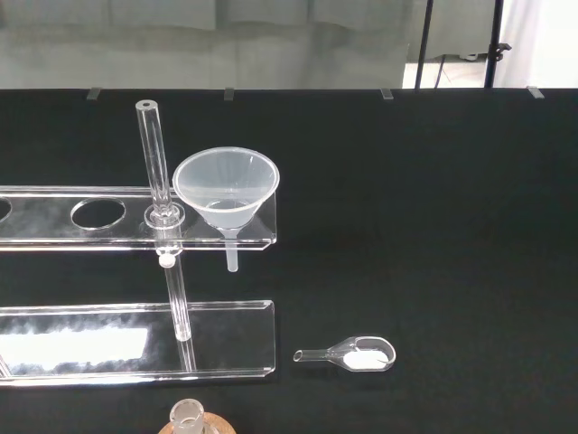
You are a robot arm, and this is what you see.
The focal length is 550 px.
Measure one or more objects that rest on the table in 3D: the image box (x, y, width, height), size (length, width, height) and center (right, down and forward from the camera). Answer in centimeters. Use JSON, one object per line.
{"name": "glass weighing scoop", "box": [294, 336, 102, 36], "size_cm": [10.4, 2.9, 1.5], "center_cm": [5.8, 14.5, 57.9]}

